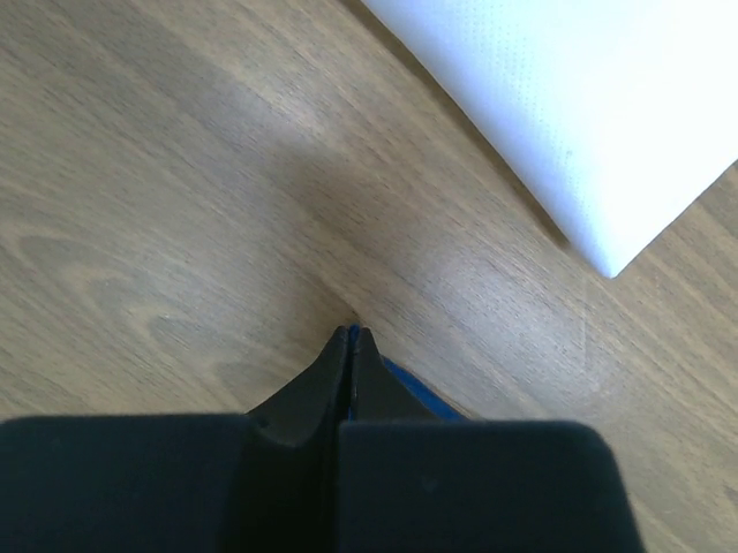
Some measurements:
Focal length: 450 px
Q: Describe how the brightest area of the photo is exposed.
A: Overexposed, with washed-out detail
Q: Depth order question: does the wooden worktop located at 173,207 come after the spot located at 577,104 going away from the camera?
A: yes
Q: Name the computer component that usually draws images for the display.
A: The graphics card (GPU)
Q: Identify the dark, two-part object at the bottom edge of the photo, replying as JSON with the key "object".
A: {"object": "gripper fingers"}
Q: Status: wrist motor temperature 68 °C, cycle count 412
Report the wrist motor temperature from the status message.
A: 68 °C
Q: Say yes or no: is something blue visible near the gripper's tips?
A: Yes
